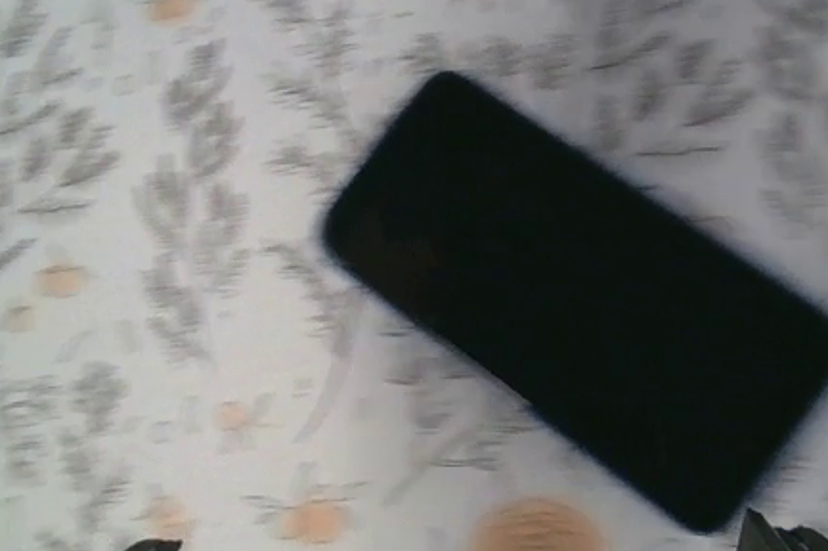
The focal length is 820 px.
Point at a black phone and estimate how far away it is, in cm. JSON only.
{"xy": [660, 351], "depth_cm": 22.8}
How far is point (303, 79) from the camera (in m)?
0.266
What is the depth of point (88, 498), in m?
0.257
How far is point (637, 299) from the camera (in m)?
0.231
